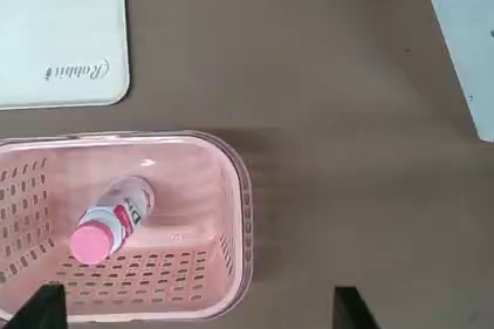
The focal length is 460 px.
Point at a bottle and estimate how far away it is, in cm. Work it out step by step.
Position in the image: (122, 208)
Edge pixels: (95, 205), (128, 235)
Size in the image = √((128 - 95)² + (235 - 205)²) = 45 px
True size ≈ 4.6 cm
Depth = focal length · true size / size in the image = 460 · 4.6 / 45 = 47.0 cm
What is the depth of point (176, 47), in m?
0.611
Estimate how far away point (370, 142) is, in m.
0.625
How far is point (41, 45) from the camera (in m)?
0.608
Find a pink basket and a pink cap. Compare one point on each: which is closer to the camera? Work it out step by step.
Pink basket: pixel (26, 191), depth ≈ 56.4 cm
Pink cap: pixel (90, 244), depth ≈ 43.3 cm
Depths: 43.3 < 56.4
Closer: pink cap
